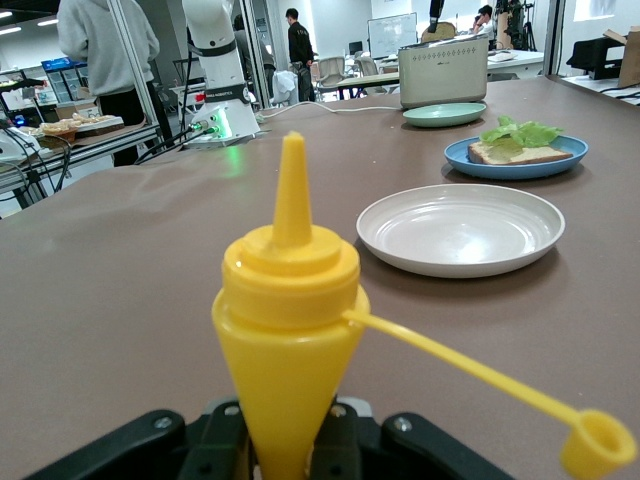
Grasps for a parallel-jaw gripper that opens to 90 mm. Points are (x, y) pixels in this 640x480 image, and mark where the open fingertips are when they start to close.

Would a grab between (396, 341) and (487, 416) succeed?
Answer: Yes

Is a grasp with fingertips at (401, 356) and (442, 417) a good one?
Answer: Yes

